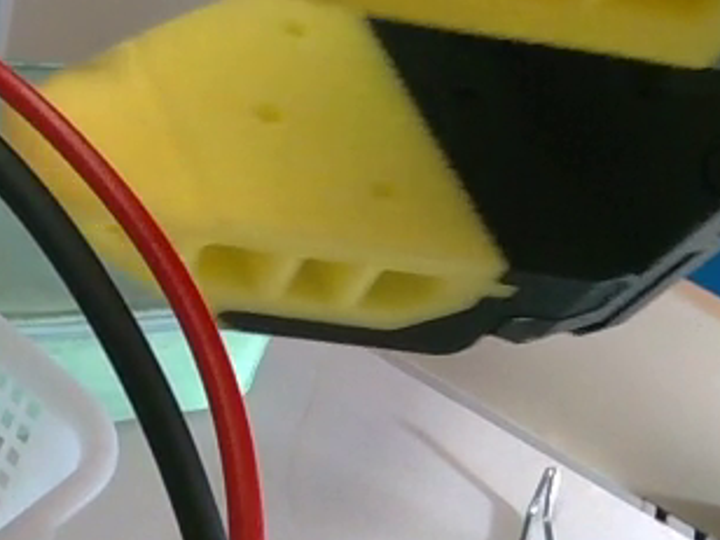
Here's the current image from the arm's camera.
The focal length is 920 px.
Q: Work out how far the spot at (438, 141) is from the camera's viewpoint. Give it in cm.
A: approx. 12.9 cm
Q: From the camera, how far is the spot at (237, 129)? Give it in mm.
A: approx. 116 mm
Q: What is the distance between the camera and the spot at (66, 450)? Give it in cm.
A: approx. 37.0 cm
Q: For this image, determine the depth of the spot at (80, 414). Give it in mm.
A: approx. 370 mm
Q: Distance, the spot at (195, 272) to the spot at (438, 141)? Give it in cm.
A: approx. 3.9 cm
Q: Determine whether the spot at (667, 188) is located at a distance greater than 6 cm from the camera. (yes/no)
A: yes
